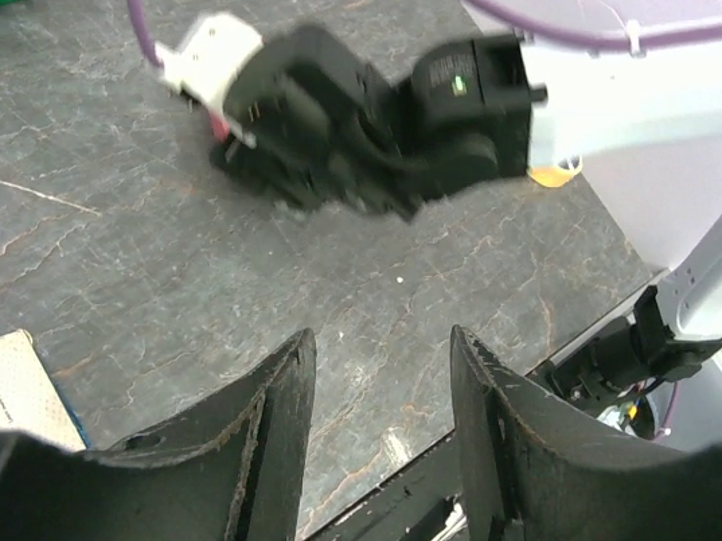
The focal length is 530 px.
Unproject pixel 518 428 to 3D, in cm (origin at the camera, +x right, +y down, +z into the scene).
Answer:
(2.4, 2.5, 8.0)

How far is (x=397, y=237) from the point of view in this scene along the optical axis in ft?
1.852

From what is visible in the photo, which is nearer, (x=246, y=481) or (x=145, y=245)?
(x=246, y=481)

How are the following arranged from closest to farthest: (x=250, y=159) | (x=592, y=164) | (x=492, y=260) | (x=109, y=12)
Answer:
(x=250, y=159)
(x=109, y=12)
(x=492, y=260)
(x=592, y=164)

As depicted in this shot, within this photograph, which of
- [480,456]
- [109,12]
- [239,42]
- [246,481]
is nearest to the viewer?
[246,481]

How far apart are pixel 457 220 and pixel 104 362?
0.408 metres

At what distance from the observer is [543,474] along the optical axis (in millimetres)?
61

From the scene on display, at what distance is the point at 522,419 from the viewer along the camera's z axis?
3.32 inches

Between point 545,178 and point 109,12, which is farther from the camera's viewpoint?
point 545,178

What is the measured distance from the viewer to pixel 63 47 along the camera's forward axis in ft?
1.566

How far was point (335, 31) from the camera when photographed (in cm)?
68.9

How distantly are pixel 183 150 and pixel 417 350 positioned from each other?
285 millimetres

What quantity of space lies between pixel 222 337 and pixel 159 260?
7.9cm

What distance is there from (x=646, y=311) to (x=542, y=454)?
538 mm

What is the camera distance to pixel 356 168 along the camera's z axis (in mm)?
313

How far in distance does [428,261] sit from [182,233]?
0.254 m

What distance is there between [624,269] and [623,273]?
1.0 centimetres

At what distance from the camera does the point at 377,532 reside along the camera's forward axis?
1.319 feet

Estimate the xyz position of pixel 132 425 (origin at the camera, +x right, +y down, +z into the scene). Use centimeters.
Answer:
(-15.4, 10.5, 36.1)

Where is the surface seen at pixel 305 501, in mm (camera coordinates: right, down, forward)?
(-41, 171, 390)

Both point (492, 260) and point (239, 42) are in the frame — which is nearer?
point (239, 42)

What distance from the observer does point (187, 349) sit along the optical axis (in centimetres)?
40.3

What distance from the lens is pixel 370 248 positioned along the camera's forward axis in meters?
0.539
